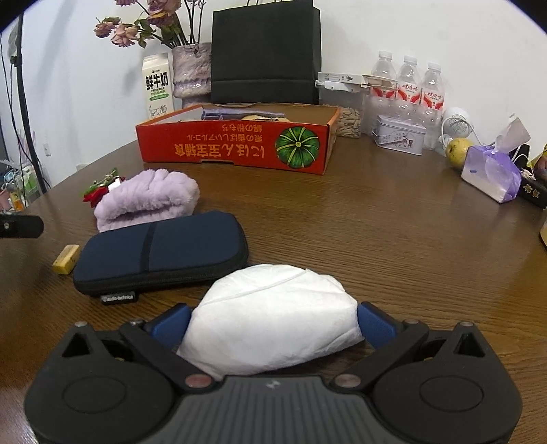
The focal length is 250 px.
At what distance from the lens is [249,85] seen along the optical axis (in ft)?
1.609

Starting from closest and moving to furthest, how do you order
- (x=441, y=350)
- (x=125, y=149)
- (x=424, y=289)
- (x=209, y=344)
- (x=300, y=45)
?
(x=441, y=350)
(x=209, y=344)
(x=424, y=289)
(x=300, y=45)
(x=125, y=149)

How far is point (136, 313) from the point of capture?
0.495ft

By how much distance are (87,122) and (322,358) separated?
1.274m

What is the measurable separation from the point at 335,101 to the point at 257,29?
24.4 cm

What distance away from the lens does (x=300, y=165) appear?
32.7cm

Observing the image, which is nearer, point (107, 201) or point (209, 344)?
point (209, 344)

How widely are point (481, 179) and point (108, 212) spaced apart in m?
0.530

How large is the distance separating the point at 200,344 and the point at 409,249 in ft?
0.623

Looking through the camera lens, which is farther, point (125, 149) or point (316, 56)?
point (125, 149)

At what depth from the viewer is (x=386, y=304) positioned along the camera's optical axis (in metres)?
0.161

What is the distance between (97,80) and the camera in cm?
67.3

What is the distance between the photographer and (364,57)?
0.458 m

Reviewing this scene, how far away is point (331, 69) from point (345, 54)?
2.20 inches

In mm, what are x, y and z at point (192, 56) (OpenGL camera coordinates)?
(-198, 460, -464)

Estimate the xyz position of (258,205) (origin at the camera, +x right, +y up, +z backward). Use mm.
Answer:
(-16, 43, -265)

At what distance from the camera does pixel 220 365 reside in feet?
0.338

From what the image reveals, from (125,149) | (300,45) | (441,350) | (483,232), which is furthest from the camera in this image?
(125,149)

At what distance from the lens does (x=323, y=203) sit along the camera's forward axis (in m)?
0.268

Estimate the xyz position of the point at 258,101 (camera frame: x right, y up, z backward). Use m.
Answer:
(-0.035, 0.327, -0.508)

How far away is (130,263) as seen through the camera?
15.4 cm

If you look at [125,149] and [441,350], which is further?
[125,149]

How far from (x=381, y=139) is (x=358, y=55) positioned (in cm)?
24.4
